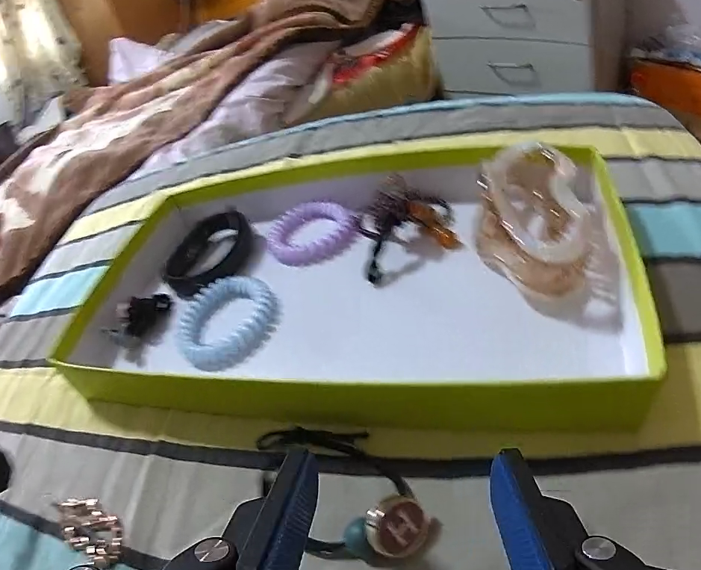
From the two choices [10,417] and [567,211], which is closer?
[567,211]

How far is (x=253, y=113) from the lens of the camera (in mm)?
721

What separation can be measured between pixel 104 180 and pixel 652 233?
0.73 m

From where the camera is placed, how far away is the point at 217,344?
20.7 centimetres

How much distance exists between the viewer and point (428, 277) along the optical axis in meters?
0.21

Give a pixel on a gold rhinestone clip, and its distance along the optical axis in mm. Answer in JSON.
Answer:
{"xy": [91, 529], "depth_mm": 158}

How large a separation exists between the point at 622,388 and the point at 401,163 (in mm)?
175

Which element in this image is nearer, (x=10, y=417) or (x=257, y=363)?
(x=257, y=363)

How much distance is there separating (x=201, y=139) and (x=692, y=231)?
2.152ft

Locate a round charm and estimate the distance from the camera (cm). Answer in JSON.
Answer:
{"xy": [386, 529], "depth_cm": 12.3}

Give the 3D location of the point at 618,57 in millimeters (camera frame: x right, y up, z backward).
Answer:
(627, 586, -891)

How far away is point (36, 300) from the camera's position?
0.34m

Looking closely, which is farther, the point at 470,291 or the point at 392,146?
the point at 392,146

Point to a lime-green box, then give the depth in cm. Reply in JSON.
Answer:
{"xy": [375, 394], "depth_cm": 14.1}

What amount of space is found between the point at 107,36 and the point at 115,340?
2.28m

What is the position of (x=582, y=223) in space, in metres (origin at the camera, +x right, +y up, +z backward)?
(0.090, 0.026, -0.164)

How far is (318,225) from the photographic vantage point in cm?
27.0

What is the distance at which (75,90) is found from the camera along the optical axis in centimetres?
211.6

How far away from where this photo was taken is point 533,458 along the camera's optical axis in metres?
0.14

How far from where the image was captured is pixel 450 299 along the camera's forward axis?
7.80 inches
